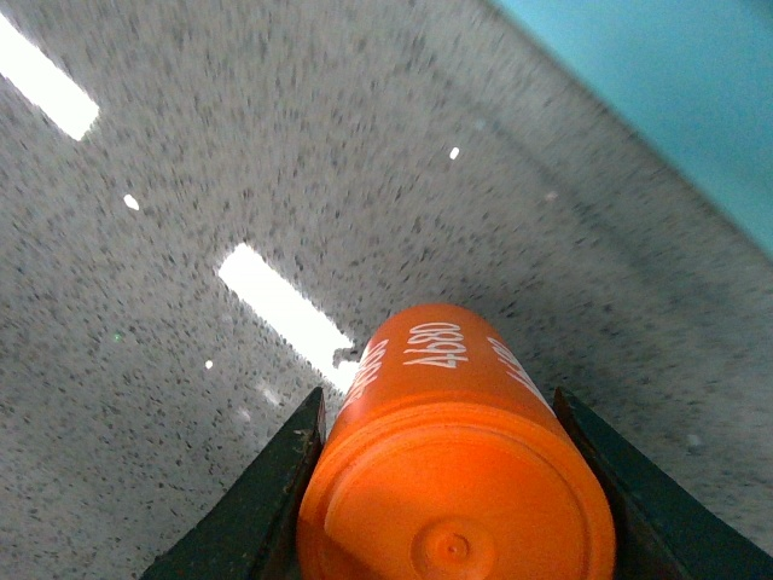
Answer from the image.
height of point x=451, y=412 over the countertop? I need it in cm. ~12.3 centimeters.
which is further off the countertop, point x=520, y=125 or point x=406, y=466 Point x=406, y=466.
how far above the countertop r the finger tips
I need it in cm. ~9.0 centimeters.
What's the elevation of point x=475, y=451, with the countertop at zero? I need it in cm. ~12.4 centimeters.
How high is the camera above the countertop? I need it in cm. ~18.9 centimeters.
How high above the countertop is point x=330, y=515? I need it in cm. ~12.4 centimeters.
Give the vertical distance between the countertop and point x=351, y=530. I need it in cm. ~12.4 centimeters.
